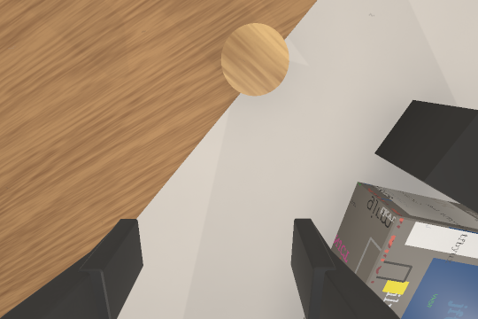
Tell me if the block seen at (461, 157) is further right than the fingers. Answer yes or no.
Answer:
yes
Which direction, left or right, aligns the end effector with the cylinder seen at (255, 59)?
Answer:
right
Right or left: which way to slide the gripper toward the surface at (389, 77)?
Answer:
right
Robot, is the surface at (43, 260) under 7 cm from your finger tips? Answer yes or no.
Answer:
no
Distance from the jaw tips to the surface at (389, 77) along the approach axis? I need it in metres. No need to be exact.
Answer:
~0.05 m
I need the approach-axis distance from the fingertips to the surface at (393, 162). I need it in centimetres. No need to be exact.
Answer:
~3 cm
